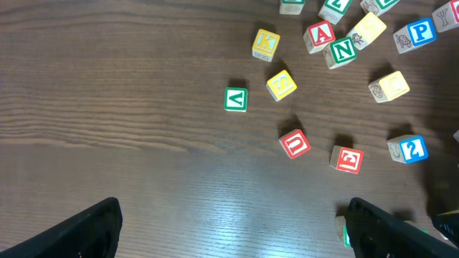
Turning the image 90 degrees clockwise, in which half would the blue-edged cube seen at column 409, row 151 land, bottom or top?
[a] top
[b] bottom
[b]
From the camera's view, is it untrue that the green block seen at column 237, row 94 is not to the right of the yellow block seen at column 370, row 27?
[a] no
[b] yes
[a]
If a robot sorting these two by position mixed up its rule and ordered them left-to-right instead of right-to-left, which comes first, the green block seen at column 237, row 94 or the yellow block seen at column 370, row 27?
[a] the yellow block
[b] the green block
[b]
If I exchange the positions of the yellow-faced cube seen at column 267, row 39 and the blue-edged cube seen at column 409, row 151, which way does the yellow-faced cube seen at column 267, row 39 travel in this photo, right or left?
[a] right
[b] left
[a]
